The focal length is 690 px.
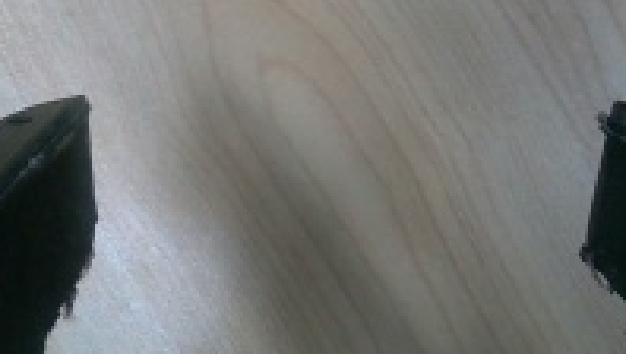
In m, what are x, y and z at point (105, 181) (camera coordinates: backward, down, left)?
(-0.139, 0.001, 0.042)

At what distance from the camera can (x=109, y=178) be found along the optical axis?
13.9cm

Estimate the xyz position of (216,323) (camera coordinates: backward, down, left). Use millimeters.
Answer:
(-142, 30, 20)

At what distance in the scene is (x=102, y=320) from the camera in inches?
5.57

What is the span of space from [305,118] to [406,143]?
0.83 inches

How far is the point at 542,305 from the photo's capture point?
0.14 metres

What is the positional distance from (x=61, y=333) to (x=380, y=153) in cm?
7.5

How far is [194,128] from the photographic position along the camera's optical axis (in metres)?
0.14

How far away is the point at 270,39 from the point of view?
5.45 inches

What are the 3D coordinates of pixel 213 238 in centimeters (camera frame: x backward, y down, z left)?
(-14.1, 1.2, 2.0)

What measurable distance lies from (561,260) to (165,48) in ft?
0.30

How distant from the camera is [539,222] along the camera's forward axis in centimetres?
14.4

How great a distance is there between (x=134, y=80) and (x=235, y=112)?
2.2 cm

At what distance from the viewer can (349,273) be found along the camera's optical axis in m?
0.14

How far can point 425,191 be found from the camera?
0.466 ft

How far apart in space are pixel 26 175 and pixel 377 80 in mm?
80

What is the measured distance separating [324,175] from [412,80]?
26 millimetres

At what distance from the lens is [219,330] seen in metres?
0.14
